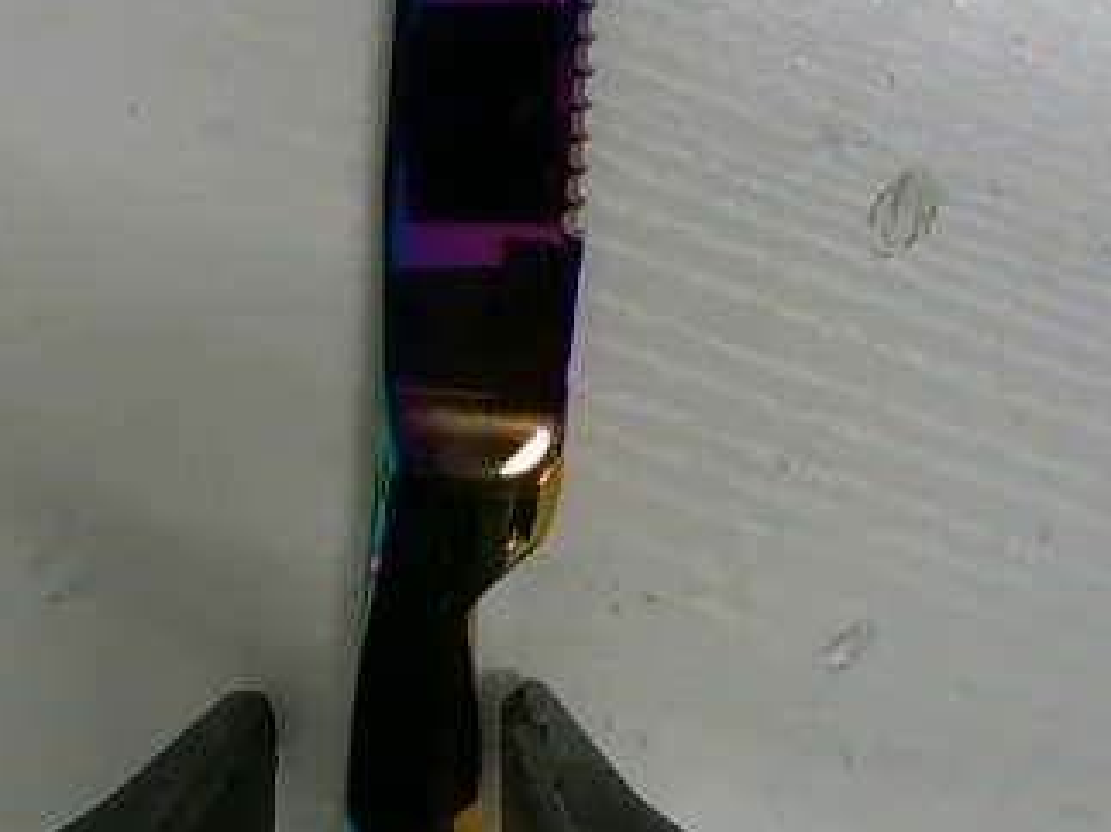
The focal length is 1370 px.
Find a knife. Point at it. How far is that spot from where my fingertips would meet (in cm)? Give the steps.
Where the fingertips would meet: pixel (385, 722), depth ≈ 14.9 cm
Knife: pixel (483, 242), depth ≈ 12.8 cm
Ahead = object depth − fingertip depth = 12.8 − 14.9 = -2.1 cm
Right of the fingertips ≈ 1.0 cm
Down from the fingertips ≈ -4.8 cm
Total distance = √(ahead² + right² + down²) = √((-2.1)² + 1.0² + (-4.8)²) = 5.3 cm
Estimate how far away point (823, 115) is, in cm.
12.9
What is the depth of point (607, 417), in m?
0.140
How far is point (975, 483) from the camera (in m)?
0.141
